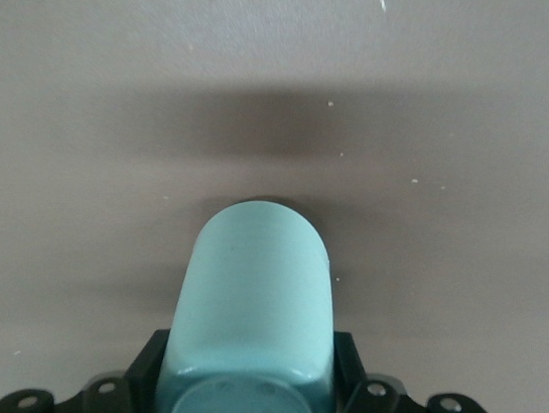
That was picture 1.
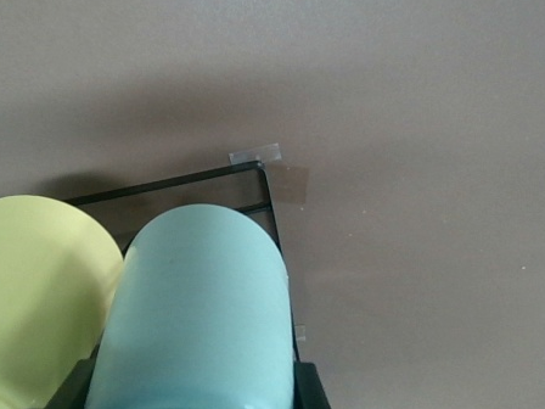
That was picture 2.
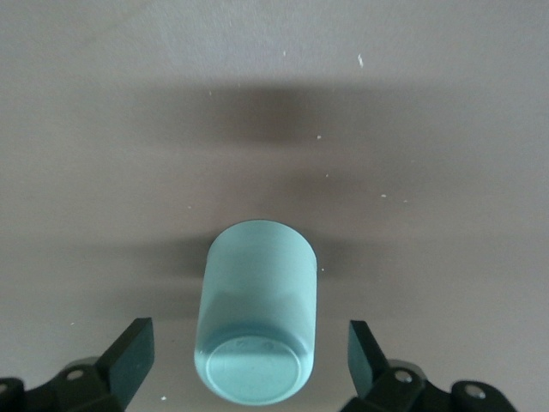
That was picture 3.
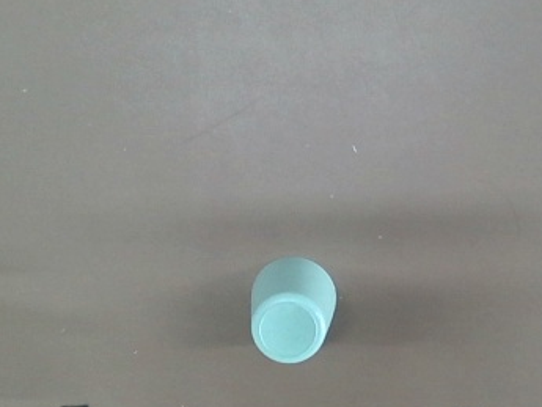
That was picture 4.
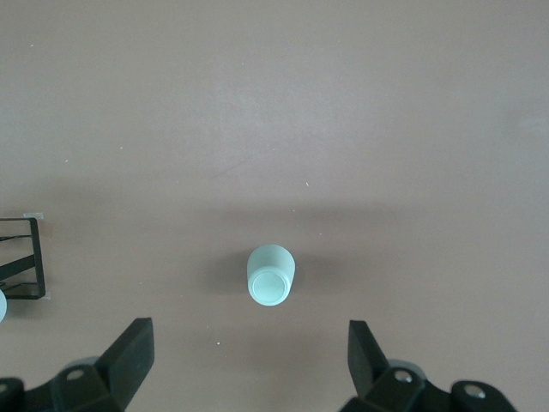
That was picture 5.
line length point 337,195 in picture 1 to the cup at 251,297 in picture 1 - 3.1 inches
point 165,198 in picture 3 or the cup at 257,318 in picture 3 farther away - point 165,198 in picture 3
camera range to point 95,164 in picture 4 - 21.3 inches
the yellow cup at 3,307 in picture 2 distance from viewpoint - 5.9 inches
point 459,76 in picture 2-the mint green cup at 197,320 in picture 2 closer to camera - the mint green cup at 197,320 in picture 2
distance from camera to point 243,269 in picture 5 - 20.8 inches
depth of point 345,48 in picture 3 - 6.7 inches
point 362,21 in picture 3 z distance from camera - 6.5 inches
